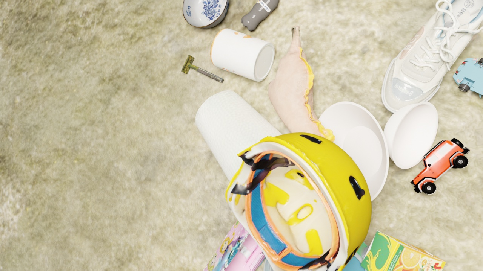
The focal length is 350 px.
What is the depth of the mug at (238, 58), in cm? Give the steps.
Edge pixels: (212, 43), (272, 64)
Real size ~ 13.0 cm
Size in pixels = sqrt((272 - 212)**2 + (64 - 43)**2) = 64 px
Distance from the camera = focal length * real size / size in pixels = 350 * 13.0 / 64 = 71.1 cm
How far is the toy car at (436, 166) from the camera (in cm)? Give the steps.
Edge pixels: (414, 190), (467, 147)
Real size ~ 10.7 cm
Size in pixels = sqrt((467 - 414)**2 + (190 - 147)**2) = 68 px
Distance from the camera = focal length * real size / size in pixels = 350 * 10.7 / 68 = 55.1 cm
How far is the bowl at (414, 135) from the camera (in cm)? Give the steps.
Edge pixels: (411, 104), (410, 167)
Real size ~ 10.2 cm
Size in pixels = sqrt((411 - 410)**2 + (167 - 104)**2) = 63 px
Distance from the camera = focal length * real size / size in pixels = 350 * 10.2 / 63 = 56.7 cm
